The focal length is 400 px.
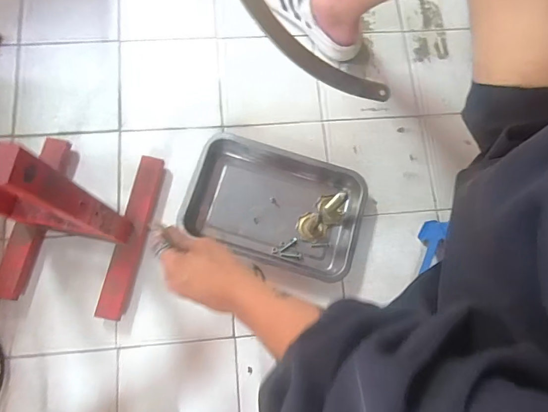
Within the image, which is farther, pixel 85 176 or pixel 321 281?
pixel 85 176

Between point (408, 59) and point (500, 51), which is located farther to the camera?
point (408, 59)

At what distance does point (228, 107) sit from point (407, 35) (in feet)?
1.418

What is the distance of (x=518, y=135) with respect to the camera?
0.369 metres

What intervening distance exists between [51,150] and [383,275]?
666mm

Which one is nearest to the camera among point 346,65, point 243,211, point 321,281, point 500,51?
point 500,51

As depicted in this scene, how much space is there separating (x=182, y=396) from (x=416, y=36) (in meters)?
0.874

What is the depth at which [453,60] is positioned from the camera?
2.839 feet

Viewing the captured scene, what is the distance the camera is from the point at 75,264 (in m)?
0.713

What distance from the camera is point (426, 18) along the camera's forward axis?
2.954ft

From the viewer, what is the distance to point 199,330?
70.5 cm

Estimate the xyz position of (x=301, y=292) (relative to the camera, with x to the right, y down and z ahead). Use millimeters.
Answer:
(46, 148, 682)

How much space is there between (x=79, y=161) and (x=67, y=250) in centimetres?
18.4

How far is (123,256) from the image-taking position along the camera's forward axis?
27.99 inches

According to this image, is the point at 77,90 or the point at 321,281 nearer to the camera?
the point at 321,281

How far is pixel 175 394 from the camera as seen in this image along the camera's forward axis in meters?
0.694

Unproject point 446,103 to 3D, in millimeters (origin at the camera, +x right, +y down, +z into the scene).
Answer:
(365, -217, 841)

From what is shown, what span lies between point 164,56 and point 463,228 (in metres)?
0.732

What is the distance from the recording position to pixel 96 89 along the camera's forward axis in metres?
0.827

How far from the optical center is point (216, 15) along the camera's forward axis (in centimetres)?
83.8

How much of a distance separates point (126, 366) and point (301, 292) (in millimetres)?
331

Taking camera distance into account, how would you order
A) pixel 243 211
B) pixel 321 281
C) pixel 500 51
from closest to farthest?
pixel 500 51
pixel 321 281
pixel 243 211

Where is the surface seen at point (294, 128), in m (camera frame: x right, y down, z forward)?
(0.042, -0.159, 0.814)
